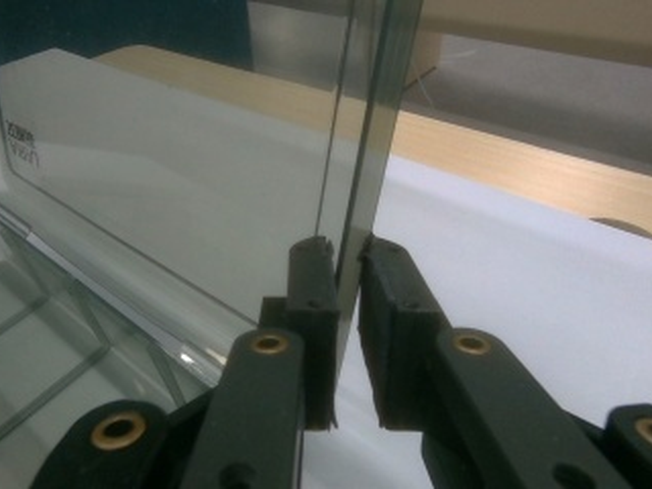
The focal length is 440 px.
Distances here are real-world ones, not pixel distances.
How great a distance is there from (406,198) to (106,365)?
0.170 m

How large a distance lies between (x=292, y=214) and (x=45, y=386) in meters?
0.138

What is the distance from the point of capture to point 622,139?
1.525 m

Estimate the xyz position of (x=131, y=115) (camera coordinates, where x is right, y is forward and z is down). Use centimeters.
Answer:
(-5.7, 12.7, -3.8)

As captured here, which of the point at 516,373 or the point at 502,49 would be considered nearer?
the point at 516,373

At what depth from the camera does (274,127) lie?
9.0 centimetres

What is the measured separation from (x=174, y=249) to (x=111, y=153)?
4.1 centimetres

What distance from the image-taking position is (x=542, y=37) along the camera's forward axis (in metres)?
1.295

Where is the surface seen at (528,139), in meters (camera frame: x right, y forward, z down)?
(0.689, 1.544, -0.358)

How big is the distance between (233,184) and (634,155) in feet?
5.566

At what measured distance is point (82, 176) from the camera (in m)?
0.165

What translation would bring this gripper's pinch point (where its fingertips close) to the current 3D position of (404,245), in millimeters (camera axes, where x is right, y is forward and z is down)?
(36, 109, -6)

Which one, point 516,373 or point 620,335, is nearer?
point 516,373

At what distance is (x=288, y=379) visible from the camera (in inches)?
2.37

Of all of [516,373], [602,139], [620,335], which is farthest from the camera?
[602,139]

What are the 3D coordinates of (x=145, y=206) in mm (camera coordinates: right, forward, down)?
(-59, 142, -12)

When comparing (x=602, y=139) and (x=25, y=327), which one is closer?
(x=25, y=327)

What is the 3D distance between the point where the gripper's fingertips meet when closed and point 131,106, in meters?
0.077

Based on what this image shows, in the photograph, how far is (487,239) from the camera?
22.4 centimetres

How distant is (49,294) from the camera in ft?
0.645

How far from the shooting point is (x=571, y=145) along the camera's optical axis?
1506mm

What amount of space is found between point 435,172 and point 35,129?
0.675 feet

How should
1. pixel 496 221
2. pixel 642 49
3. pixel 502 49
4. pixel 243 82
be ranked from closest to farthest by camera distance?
1. pixel 243 82
2. pixel 496 221
3. pixel 642 49
4. pixel 502 49

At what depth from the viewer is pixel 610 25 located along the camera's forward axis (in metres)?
1.191

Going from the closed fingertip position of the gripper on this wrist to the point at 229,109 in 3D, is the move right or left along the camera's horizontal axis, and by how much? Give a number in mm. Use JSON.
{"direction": "left", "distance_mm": 24}

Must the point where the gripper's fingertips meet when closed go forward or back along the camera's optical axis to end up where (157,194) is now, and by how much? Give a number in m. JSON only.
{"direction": "forward", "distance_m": 0.020}

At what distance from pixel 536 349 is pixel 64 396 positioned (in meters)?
0.182
